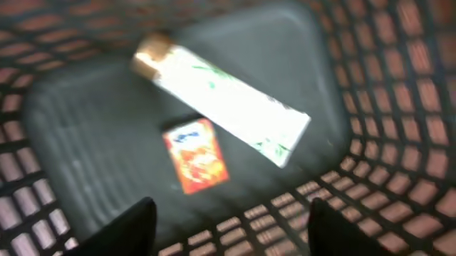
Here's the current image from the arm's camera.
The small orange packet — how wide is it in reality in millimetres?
53 millimeters or so.

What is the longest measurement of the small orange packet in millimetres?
I make the small orange packet about 78 millimeters.

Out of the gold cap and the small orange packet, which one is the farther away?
The small orange packet is further.

